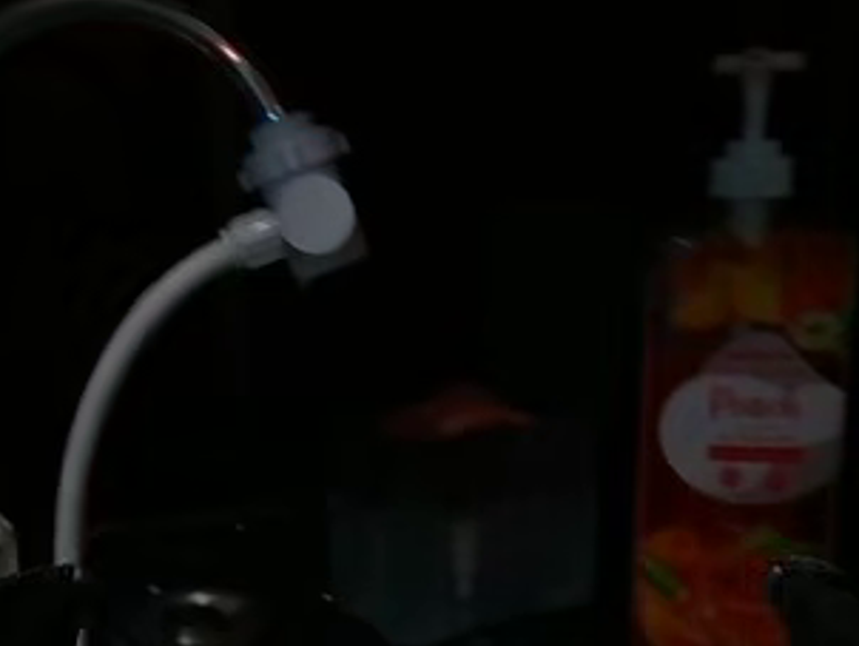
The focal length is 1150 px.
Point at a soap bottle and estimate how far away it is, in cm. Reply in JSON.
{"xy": [749, 311], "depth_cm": 47.0}
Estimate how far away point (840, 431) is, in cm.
48.4
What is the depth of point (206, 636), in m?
0.548
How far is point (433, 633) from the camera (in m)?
0.566
